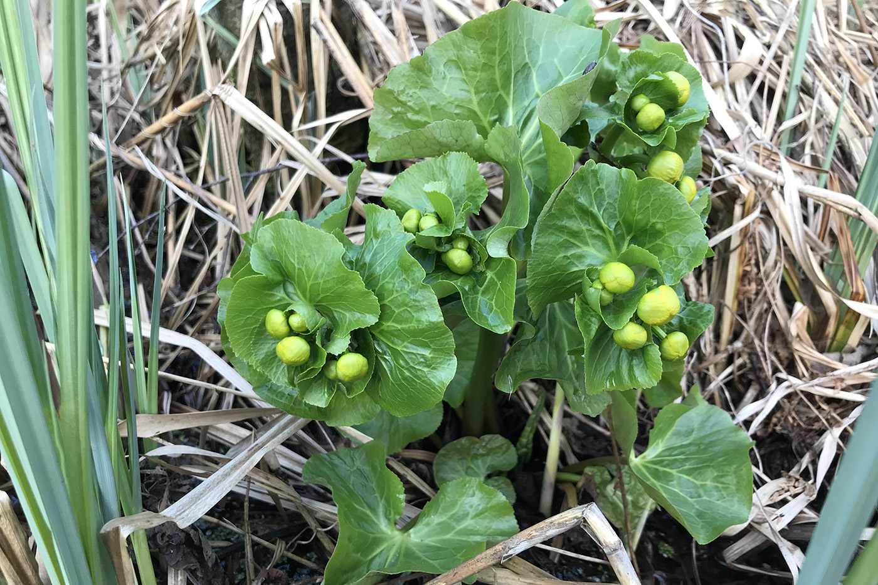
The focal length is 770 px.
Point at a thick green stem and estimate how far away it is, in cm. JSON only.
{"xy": [552, 453], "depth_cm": 39.0}
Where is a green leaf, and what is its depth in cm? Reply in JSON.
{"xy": [384, 504], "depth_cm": 34.3}
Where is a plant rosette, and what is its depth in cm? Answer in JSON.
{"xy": [340, 319], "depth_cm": 29.1}
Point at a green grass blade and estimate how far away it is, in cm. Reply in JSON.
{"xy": [136, 321], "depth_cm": 31.3}
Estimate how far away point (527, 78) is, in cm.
33.0
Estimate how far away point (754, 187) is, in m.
0.43
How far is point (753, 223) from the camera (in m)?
0.44
